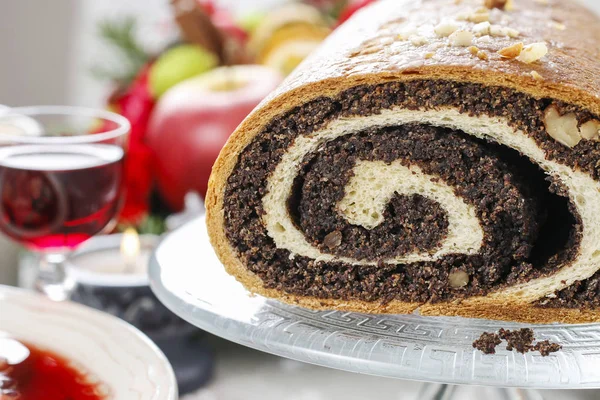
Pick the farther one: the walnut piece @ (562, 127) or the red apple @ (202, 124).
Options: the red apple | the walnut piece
the red apple
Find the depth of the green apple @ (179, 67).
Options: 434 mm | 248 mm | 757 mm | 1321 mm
757 mm
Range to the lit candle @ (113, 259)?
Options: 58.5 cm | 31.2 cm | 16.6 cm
58.5 cm
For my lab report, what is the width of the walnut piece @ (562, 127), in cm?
1.1 cm
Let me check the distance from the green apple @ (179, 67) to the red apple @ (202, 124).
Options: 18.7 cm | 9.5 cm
9.5 cm
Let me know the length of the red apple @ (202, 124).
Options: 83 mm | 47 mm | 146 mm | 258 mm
83 mm
